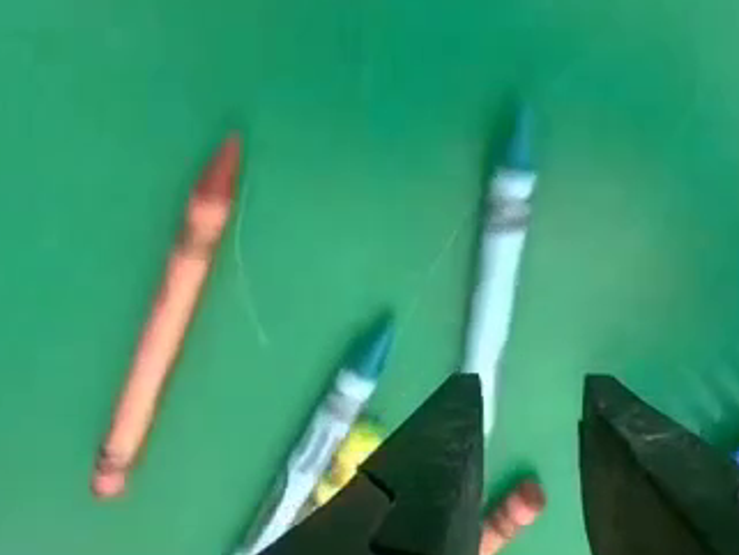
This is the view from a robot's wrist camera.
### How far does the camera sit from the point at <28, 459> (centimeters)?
19 centimeters

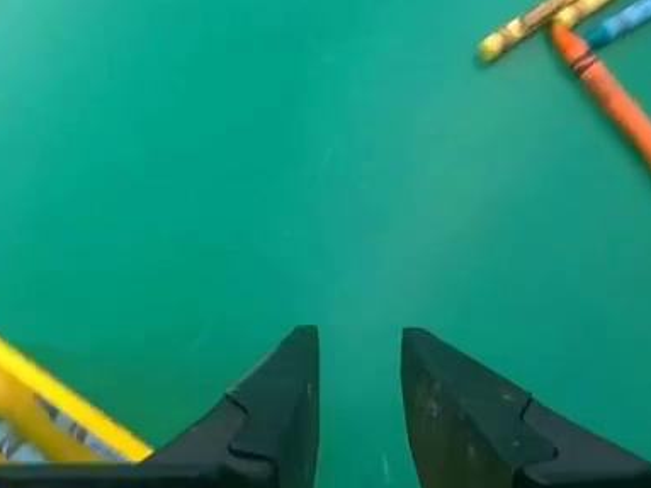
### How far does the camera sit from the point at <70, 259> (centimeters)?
21 centimeters

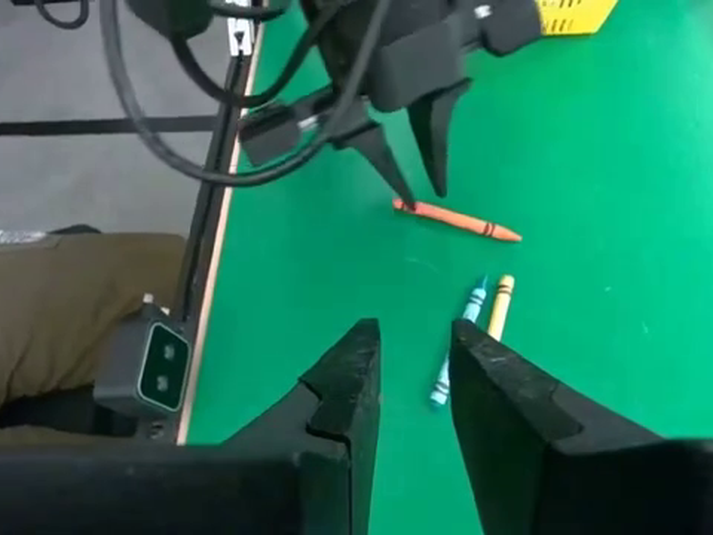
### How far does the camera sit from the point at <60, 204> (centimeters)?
144 centimeters

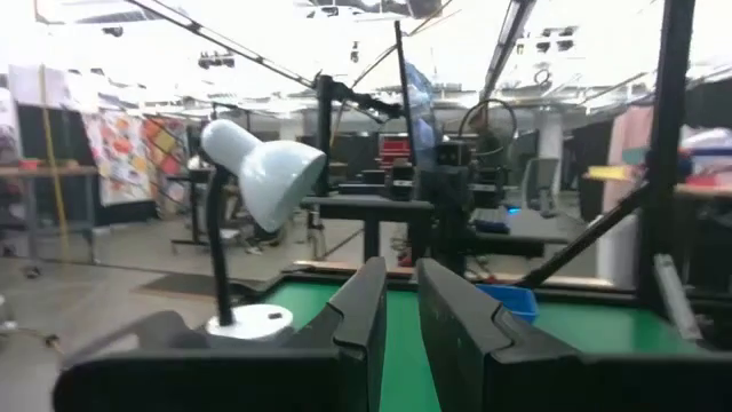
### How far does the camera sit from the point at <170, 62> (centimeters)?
493 centimeters

